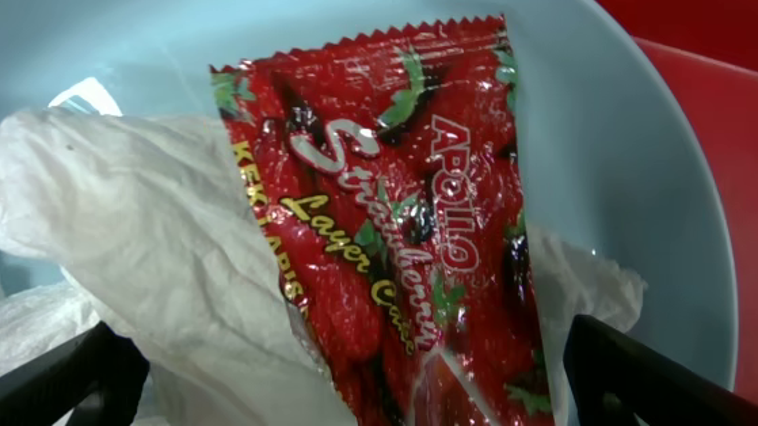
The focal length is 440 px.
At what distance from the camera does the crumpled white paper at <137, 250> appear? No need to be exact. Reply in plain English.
The camera's distance to the crumpled white paper at <137, 250> comes out to 92 millimeters.
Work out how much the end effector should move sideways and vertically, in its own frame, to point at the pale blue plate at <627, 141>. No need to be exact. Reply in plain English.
The in-plane displacement from the gripper axis to the pale blue plate at <627, 141> amounts to 68 millimeters right and 34 millimeters up.
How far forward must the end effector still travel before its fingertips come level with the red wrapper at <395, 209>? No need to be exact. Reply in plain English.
The axial distance from the jaws to the red wrapper at <395, 209> is 15 millimeters.
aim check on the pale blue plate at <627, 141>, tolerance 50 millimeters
nope
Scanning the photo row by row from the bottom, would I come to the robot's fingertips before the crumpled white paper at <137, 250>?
Yep.
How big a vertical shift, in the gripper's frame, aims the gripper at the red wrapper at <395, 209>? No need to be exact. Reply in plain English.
Viewed through the wrist-mounted camera, the red wrapper at <395, 209> is displaced vertically from the gripper's boresight by 24 millimeters up.
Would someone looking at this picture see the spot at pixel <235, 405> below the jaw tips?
Yep.
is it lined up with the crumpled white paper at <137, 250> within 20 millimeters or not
nope
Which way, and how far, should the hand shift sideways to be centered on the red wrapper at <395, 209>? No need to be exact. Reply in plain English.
In the left-right direction, the red wrapper at <395, 209> is displaced from the claw by 10 millimeters right.
